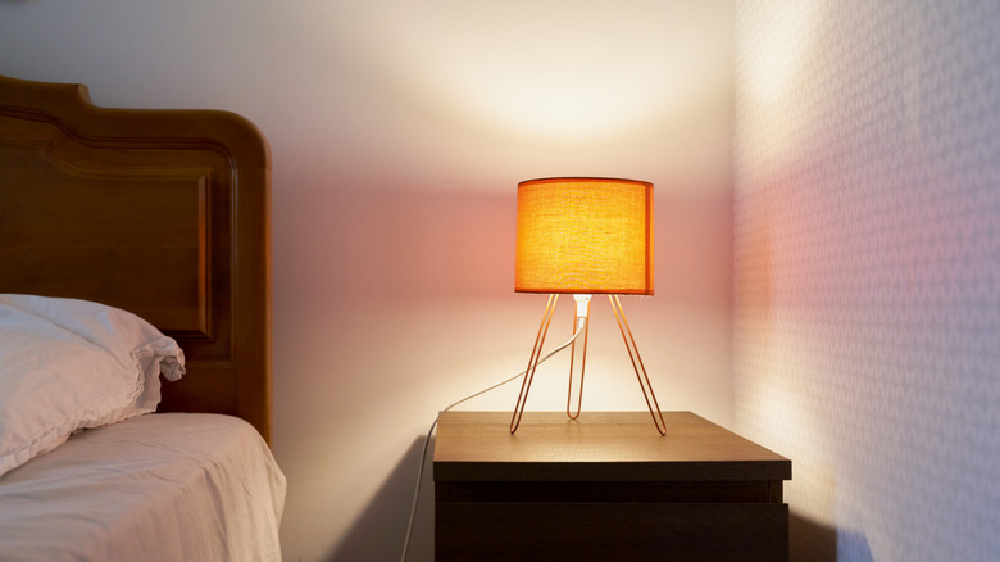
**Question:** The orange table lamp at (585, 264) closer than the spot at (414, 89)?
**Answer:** Yes.

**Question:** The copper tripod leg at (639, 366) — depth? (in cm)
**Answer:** Roughly 148.6 cm.

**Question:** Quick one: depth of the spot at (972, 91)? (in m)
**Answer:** Roughly 0.988 m.

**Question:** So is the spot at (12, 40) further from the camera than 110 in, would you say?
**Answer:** No.

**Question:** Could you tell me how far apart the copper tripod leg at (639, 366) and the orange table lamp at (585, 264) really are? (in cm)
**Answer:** Roughly 30.3 cm.

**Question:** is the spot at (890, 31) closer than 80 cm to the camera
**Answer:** No.

